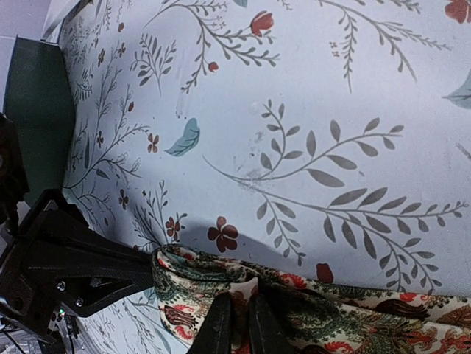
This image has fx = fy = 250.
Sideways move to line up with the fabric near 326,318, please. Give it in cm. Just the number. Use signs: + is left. -2.9
